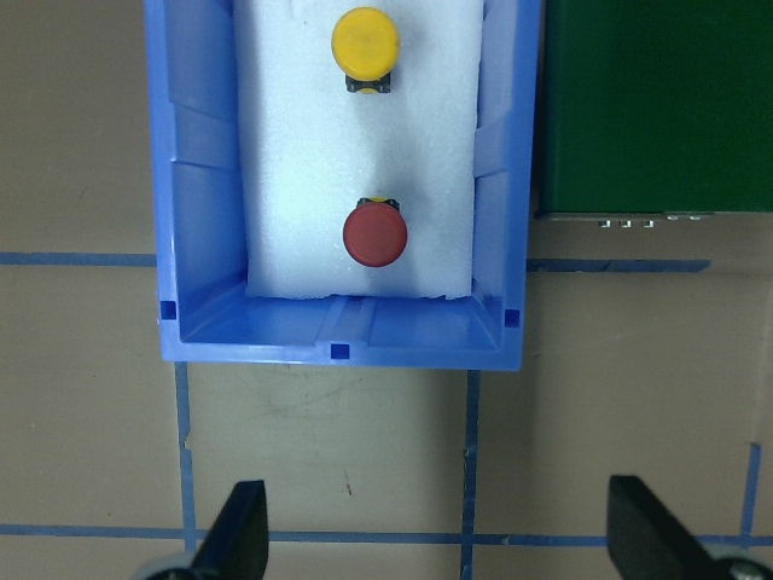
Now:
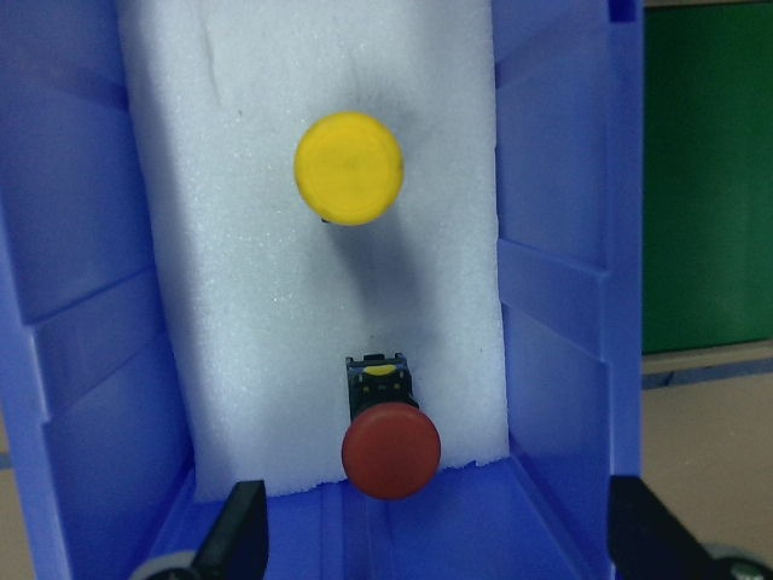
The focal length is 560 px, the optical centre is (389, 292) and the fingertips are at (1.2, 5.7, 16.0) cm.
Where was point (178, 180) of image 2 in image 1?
[259, 65]
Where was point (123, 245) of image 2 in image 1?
[221, 99]
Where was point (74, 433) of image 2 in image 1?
[185, 183]
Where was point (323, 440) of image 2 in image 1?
[337, 263]
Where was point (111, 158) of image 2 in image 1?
[219, 42]
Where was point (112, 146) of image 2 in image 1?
[221, 35]
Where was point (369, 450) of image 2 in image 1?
[359, 230]
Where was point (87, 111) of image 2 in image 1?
[208, 9]
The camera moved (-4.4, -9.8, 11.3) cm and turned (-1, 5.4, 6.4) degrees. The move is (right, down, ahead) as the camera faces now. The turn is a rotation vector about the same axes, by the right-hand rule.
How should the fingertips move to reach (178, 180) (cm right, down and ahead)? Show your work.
Same point in image 1: (259, 65)
Lens distortion: small
With the camera's turn undone = (259, 65) rotated by (1, -5.4, -6.4) degrees = (175, 66)
Disparity in y = 66 - 180 = -114 px
Pixels from centre = 66 - 292 = -226 px
Depth = (focal length * move down - pixels from centre * move ahead) / disparity = (560 * (-9.8) - (-226) * 11.3) / (-114) = (-5488 - (-2553.8)) / (-114) = -2934.2 / (-114) = 25.7 cm
Right of the camera = (x - centre x) * depth / focal length = (178 - 389) * 25.7 / 560 = -9.7 cm
Down from the camera = (y - centre y) * depth / focal length = (180 - 292) * 25.7 / 560 = -5.1 cm
Offset = (right, down, depth) - fingertips = (-9.7, -5.1, 25.7) - (1.2, 5.7, 16.0) = (-10.9, -10.8, 9.7) cm
Would the fingertips close on that exact spot? no
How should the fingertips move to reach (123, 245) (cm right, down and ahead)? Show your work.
Same point in image 1: (221, 99)
Lens distortion: small
With the camera's turn undone = (221, 99) rotated by (1, -5.4, -6.4) degrees = (138, 105)
Disparity in y = 105 - 245 = -140 px
Pixels from centre = 105 - 292 = -187 px
Depth = (focal length * move down - pixels from centre * move ahead) / disparity = (560 * (-9.8) - (-187) * 11.3) / (-140) = (-5488 - (-2113.1)) / (-140) = -3374.9 / (-140) = 24.1 cm
Right of the camera = (x - centre x) * depth / focal length = (123 - 389) * 24.1 / 560 = -11.4 cm
Down from the camera = (y - centre y) * depth / focal length = (245 - 292) * 24.1 / 560 = -2.0 cm
Offset = (right, down, depth) - fingertips = (-11.4, -2.0, 24.1) - (1.2, 5.7, 16.0) = (-12.6, -7.7, 8.1) cm
Would the fingertips close on that exact spot? no
